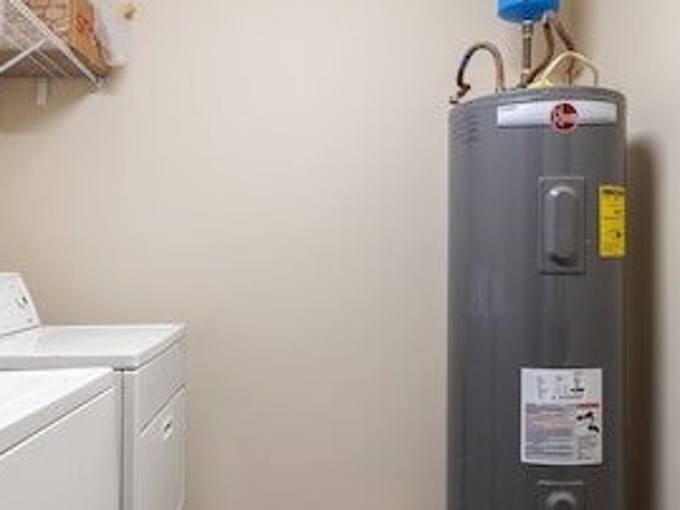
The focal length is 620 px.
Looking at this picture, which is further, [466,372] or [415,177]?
[415,177]

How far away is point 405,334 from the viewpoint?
2.27 m

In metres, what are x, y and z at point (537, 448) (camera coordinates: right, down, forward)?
(0.52, 0.51, 1.59)

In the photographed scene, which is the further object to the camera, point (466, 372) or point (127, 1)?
point (127, 1)

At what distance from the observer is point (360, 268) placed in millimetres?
2279

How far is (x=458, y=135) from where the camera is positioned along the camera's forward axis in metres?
1.79

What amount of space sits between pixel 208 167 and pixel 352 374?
0.92 metres

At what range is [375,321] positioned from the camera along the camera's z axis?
2.27 m

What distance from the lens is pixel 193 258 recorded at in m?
2.28

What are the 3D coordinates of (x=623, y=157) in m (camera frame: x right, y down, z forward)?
(0.75, -0.25, 1.66)

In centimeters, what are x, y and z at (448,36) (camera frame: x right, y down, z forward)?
(40, -79, 231)

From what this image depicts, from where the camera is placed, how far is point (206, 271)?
227 cm

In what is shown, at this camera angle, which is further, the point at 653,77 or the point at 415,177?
the point at 415,177

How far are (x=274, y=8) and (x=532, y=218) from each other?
50.4 inches

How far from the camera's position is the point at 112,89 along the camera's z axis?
90.5 inches

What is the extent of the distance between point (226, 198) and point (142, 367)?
0.93 m

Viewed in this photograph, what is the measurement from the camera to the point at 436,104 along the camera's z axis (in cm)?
230

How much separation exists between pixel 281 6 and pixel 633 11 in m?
1.18

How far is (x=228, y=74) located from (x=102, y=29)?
440 mm

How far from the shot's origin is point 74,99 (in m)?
2.30

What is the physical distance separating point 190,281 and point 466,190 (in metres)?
1.07
